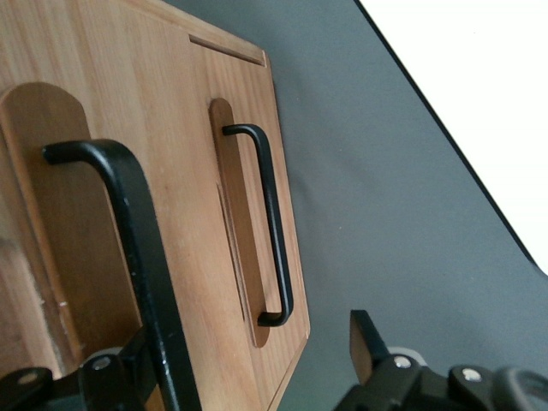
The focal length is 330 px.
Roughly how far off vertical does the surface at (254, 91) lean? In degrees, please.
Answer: 2
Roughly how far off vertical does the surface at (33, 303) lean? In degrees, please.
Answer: 53
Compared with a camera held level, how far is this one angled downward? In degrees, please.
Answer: 63
